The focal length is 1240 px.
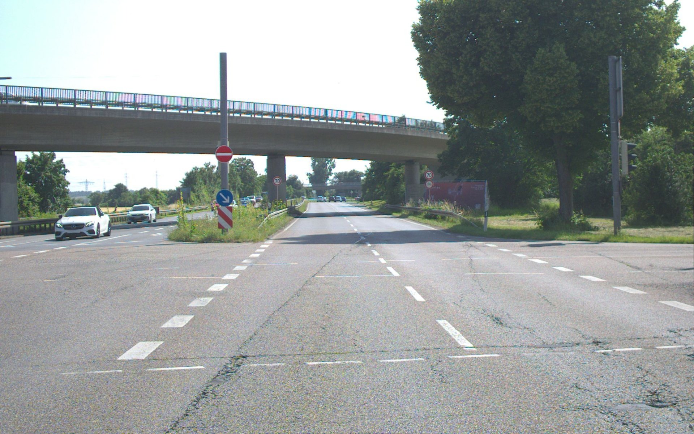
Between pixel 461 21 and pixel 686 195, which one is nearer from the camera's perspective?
pixel 461 21

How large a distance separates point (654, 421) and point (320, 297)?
35.1 ft

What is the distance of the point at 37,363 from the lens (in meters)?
11.4

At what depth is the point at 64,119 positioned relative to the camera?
71748mm

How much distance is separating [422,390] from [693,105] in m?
44.0

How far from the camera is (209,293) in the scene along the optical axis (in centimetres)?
1993

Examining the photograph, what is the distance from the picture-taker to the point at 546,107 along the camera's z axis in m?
50.2

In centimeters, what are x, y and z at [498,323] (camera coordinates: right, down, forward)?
(187, 133, 1504)

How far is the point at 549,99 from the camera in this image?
165 feet

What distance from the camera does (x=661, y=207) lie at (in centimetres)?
6397

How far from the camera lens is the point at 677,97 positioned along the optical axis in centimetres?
4923

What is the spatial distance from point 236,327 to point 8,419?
20.1ft

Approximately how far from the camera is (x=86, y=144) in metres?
76.7

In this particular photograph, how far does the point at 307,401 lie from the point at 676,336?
581 cm

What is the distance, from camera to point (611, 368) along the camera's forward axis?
1106 centimetres

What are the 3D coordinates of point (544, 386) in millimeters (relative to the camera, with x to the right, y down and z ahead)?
(1623, 1396, 10037)

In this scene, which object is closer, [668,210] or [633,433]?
[633,433]

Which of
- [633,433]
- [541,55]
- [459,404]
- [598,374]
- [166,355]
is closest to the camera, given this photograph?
[633,433]

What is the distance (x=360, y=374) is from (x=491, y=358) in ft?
5.21

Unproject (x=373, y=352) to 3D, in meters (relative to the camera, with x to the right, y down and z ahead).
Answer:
(0.29, 1.36, 12.11)

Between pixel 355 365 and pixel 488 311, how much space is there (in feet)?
18.6

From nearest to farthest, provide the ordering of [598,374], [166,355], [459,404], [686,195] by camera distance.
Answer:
[459,404] < [598,374] < [166,355] < [686,195]
